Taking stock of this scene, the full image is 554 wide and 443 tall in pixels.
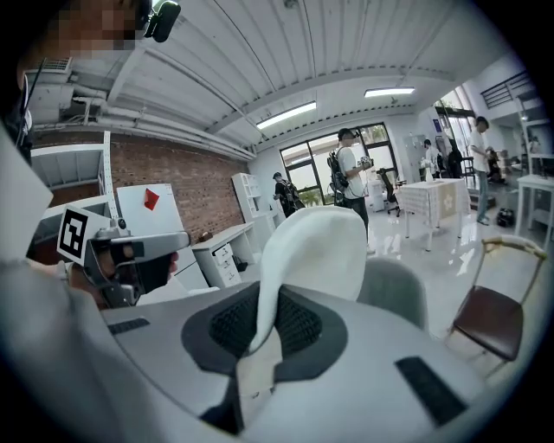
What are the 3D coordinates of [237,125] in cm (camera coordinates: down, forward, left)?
(-210.8, 241.9, 72.6)

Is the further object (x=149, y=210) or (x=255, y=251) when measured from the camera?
(x=255, y=251)

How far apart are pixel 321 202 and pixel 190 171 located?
3533 millimetres

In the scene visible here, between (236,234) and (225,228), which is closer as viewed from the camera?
(236,234)

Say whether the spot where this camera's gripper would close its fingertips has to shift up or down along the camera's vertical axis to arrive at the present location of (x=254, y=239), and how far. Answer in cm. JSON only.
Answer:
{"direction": "down", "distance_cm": 28.4}

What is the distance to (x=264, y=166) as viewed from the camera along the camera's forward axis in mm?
3940

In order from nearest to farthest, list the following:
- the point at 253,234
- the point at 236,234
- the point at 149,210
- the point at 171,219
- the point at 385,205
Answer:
the point at 149,210, the point at 171,219, the point at 236,234, the point at 253,234, the point at 385,205

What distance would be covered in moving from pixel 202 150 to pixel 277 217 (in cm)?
265.4

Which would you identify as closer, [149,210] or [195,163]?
[149,210]

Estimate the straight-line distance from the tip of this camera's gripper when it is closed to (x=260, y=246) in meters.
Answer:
3.21

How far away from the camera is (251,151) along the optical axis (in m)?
3.73

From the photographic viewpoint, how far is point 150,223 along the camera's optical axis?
85.3 cm

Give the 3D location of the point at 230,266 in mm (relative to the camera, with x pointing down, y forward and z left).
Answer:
(626, 1765, 574)

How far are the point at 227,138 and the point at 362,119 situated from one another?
377.3 centimetres

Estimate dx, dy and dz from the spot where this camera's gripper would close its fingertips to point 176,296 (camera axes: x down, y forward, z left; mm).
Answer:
(536, 714, 744)

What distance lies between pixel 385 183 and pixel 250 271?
3.45 m

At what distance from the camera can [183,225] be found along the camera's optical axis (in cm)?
177.5

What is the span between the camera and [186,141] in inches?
69.21

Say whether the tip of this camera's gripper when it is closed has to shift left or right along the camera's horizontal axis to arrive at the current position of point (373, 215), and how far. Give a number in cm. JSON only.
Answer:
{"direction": "right", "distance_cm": 247.1}

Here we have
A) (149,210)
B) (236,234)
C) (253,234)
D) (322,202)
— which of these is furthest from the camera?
(322,202)

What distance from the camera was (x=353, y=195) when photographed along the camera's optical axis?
4.621 feet

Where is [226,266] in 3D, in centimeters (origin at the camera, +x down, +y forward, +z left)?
(61.3, 168.5, 61.0)

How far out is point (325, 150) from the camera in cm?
345.9

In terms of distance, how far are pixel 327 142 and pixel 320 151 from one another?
36.0 cm

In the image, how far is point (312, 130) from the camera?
3118 mm

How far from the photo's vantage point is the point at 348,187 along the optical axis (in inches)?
55.84

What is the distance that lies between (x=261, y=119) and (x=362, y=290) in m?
3.32
